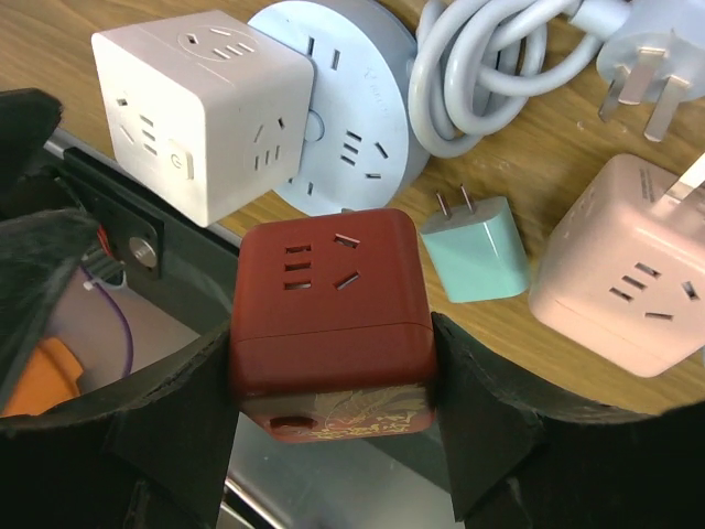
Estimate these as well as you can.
Quick one: is the red cube under 0.1 meters wide?
[A] Yes
[B] No
=> A
I need to know which is nearer the camera, the red cube or the pale blue plug.
[A] the red cube
[B] the pale blue plug
=> A
how wide is the pale blue plug, more than 0.024 meters?
[A] No
[B] Yes
=> B
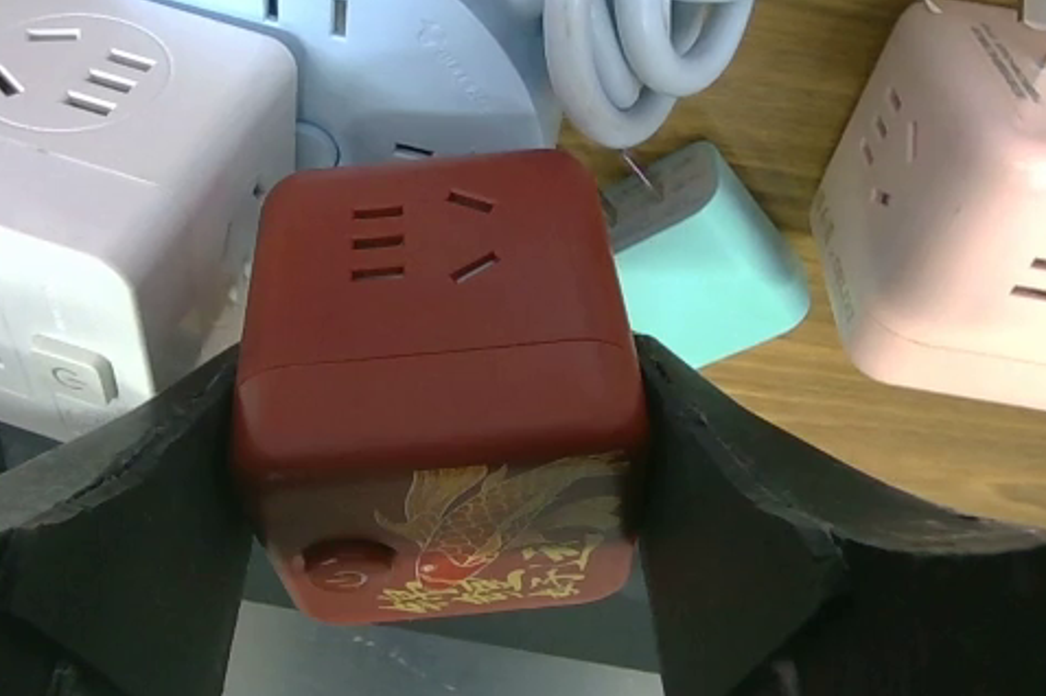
Quick one: is the dark red cube socket under 0.13 meters wide?
[A] Yes
[B] No
=> A
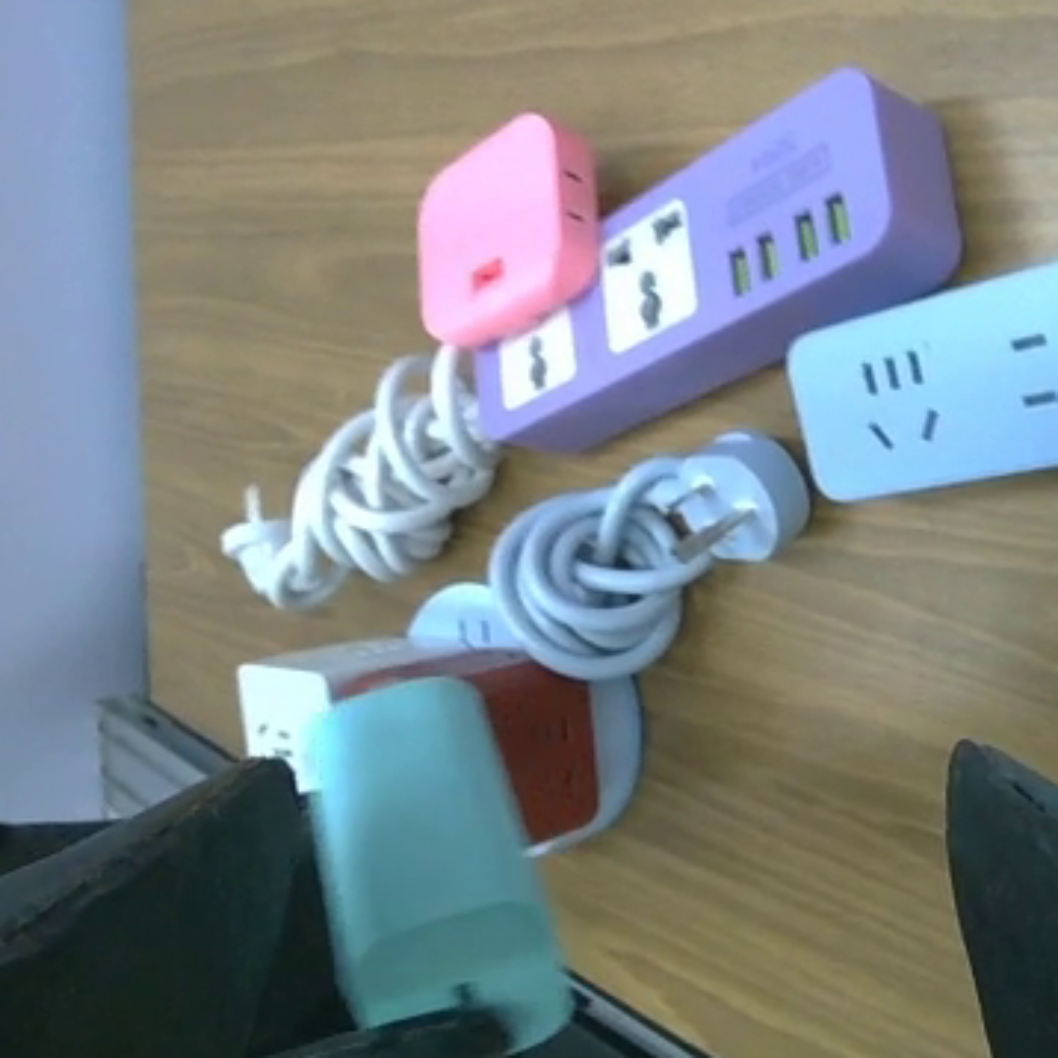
Quick one: is the purple power strip under 0.12 meters wide?
[A] No
[B] Yes
=> B
